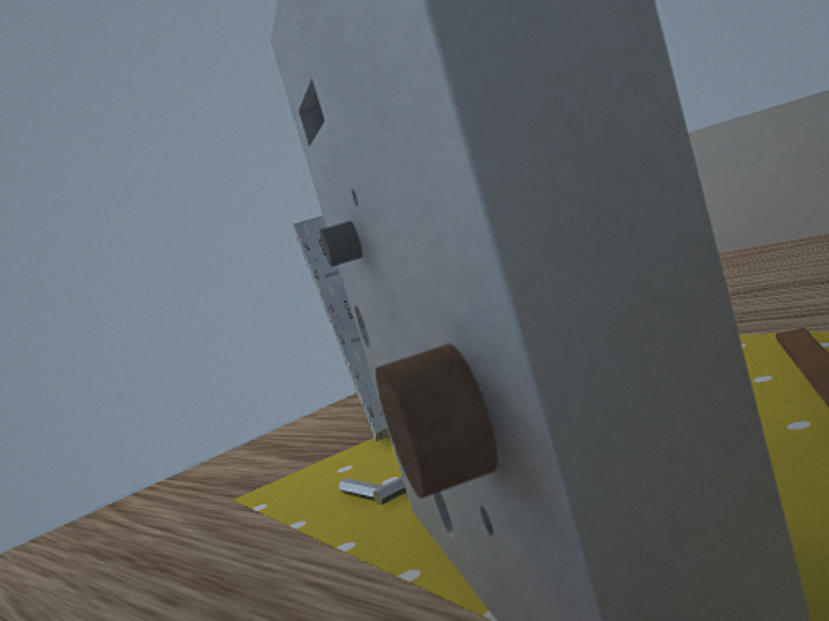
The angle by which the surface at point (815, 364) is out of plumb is 90 deg.
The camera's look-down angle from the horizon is 6 deg.
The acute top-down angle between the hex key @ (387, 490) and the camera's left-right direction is 55 deg.
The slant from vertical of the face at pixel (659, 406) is 0 deg.
